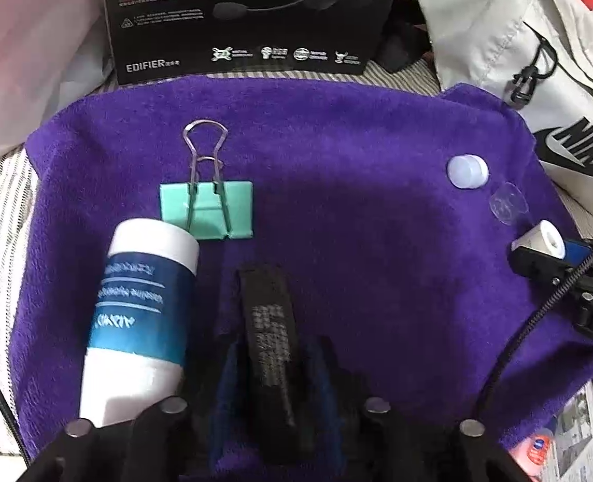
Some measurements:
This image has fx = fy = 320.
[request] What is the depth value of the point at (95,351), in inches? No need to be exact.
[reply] 3
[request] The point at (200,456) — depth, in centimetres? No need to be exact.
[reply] 6
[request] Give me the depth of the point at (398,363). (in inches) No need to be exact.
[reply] 5
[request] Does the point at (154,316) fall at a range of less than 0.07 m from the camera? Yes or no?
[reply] no
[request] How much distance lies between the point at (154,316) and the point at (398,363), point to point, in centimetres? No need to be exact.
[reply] 11
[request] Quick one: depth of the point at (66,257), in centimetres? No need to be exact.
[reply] 10
